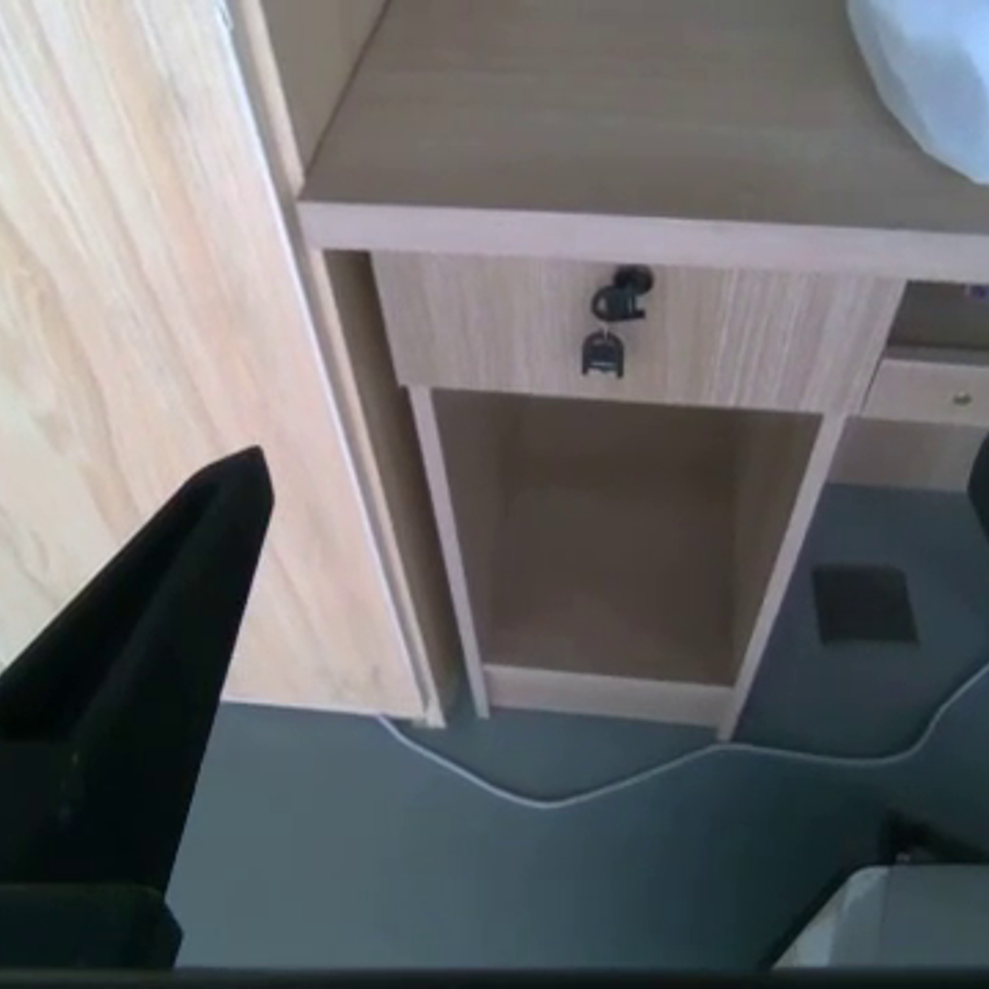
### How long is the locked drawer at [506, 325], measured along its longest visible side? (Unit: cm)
28.6 cm

